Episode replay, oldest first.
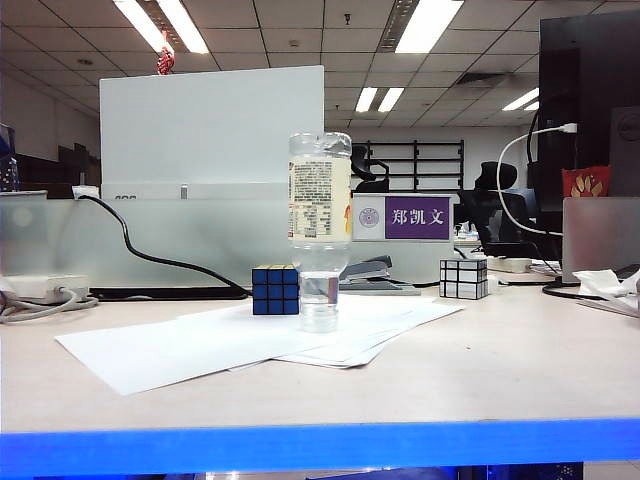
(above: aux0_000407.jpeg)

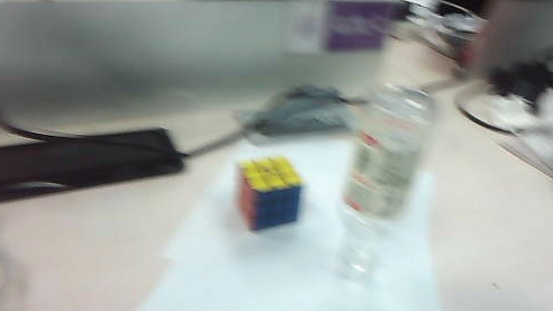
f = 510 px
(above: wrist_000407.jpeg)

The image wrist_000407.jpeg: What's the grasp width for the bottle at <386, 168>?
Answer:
approximately 54 millimeters
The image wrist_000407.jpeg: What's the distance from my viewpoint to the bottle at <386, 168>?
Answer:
approximately 421 millimeters
